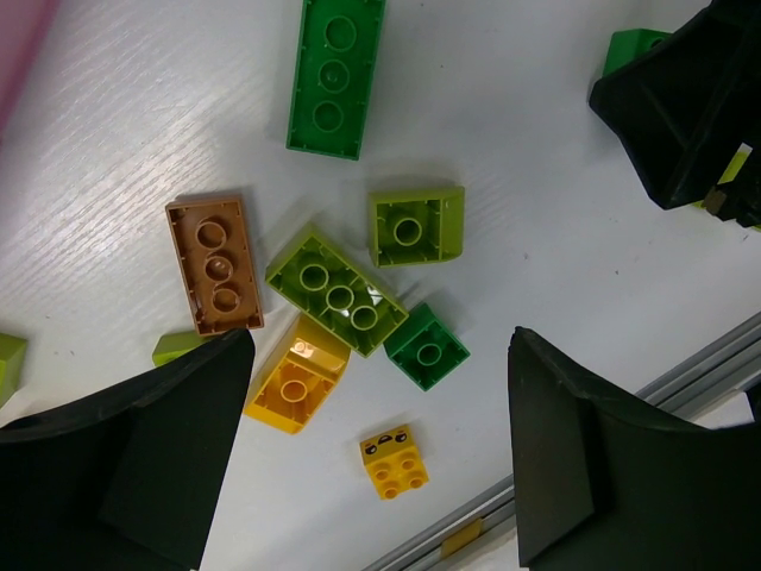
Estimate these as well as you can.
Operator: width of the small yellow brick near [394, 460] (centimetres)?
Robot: around 3.3 centimetres
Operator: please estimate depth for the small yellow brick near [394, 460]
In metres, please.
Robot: around 0.267 metres
